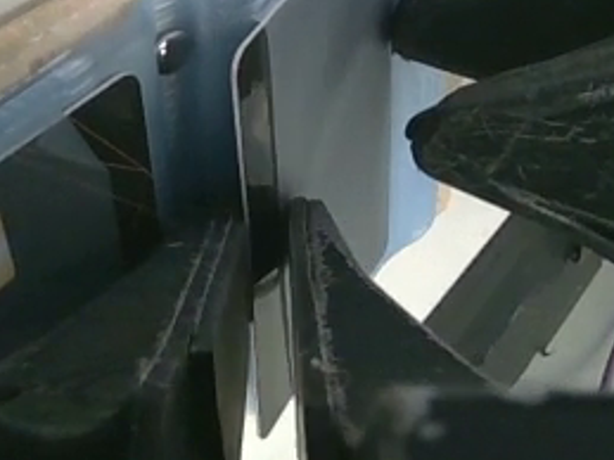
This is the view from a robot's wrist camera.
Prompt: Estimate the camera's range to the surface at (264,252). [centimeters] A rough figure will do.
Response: Roughly 15 cm.

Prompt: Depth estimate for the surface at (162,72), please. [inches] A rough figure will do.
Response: 5 in from the camera.

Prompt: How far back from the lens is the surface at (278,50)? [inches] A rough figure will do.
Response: Estimated at 5 in.

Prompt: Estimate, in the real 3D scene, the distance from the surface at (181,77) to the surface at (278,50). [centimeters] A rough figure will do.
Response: Looks like 2 cm.

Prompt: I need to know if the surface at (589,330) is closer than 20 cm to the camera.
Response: nope

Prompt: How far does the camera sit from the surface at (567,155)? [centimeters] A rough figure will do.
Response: Roughly 14 cm from the viewpoint.

